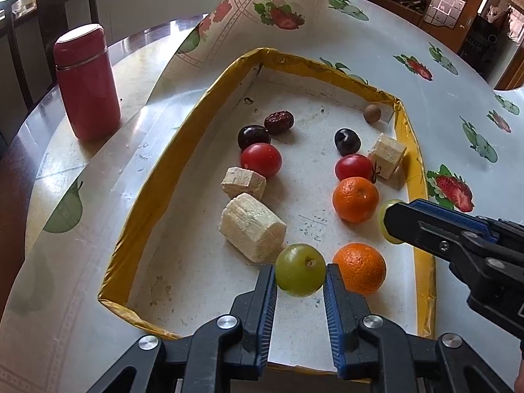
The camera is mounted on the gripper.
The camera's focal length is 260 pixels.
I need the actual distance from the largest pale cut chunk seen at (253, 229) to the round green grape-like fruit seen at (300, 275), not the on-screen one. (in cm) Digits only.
5.5
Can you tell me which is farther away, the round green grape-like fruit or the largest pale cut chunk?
largest pale cut chunk
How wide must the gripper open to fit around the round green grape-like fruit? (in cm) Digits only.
2.2
